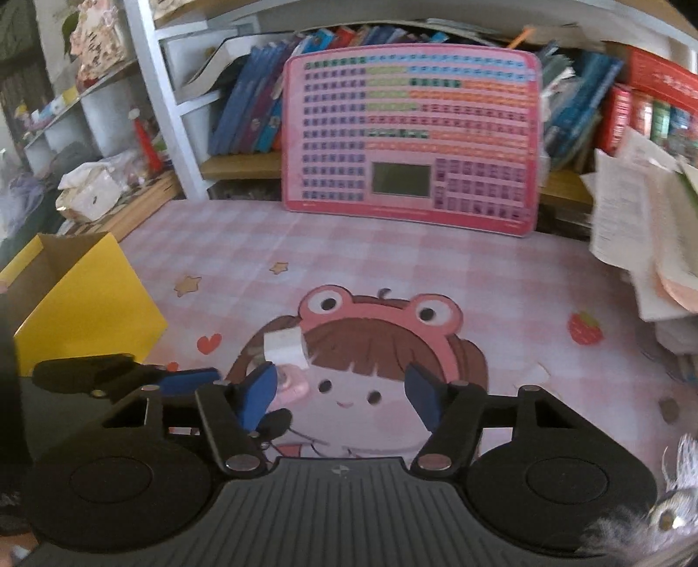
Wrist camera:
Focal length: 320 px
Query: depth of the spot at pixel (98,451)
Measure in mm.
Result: About 49 millimeters
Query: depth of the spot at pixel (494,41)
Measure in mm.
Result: About 280 millimeters
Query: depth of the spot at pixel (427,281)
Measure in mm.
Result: About 297 millimeters
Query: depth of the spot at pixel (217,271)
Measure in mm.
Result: About 357 millimeters
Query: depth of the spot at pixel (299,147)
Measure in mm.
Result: About 389 millimeters
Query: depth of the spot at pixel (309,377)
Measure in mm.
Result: About 241 millimeters
